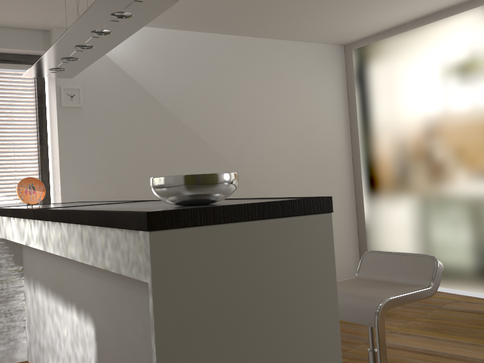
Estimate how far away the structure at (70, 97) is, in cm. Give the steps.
Edge pixels: (61, 96), (81, 96)
Real size: about 18.3 cm
Apparent size = 81 - 61 = 20 px
Focal length: about 560 px
Distance = focal length * real size / apparent size = 560 * 18.3 / 20 = 512.4 cm
